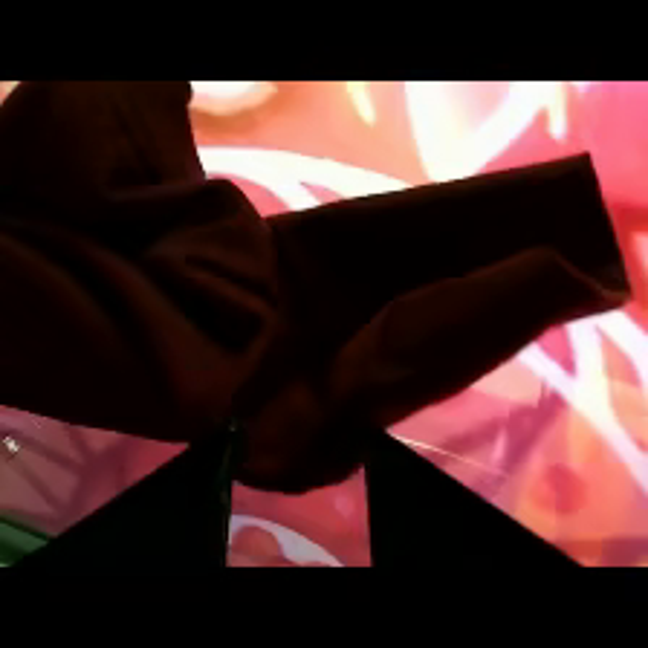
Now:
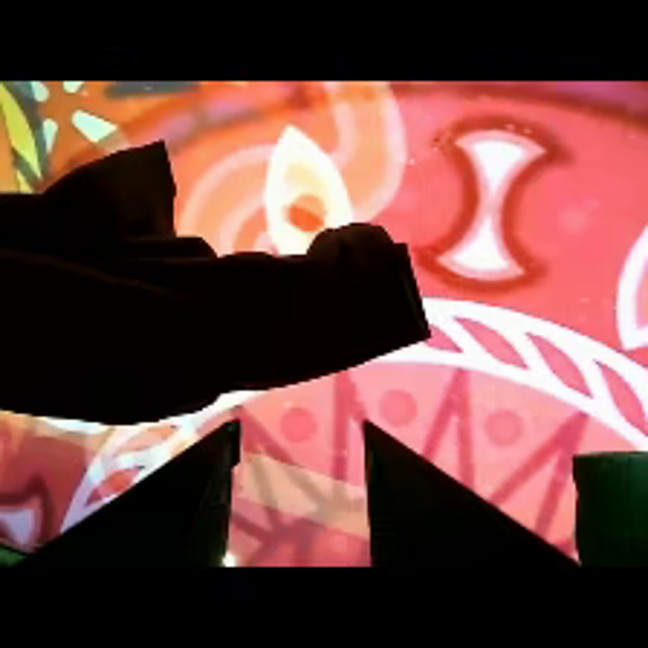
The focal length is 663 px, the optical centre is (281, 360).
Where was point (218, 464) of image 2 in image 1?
on the gripper
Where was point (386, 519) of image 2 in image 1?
on the gripper
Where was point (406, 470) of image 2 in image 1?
on the gripper
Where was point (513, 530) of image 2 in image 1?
on the gripper
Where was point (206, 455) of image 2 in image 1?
on the gripper
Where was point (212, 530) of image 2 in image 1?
on the gripper
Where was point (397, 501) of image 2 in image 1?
on the gripper
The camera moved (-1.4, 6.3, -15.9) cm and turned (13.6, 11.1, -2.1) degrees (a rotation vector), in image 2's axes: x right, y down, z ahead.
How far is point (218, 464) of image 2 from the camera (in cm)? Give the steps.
Same point in image 1: it moves with the camera, so can't triangulate
Depth by eye ≈ 14.0 cm
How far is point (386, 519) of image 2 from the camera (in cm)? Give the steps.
Same point in image 1: it moves with the camera, so can't triangulate
Depth by eye ≈ 14.0 cm
